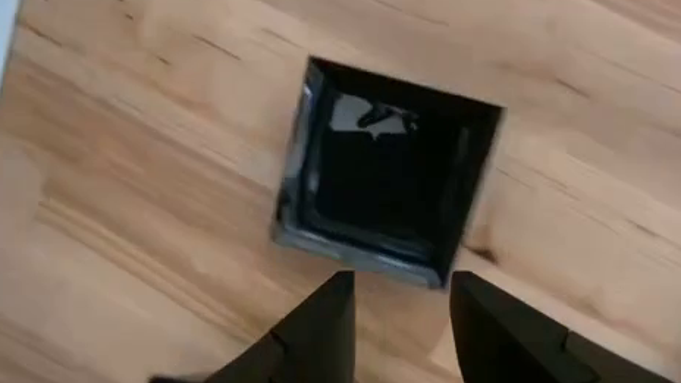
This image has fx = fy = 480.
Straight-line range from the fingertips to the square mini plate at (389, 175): 64 mm.
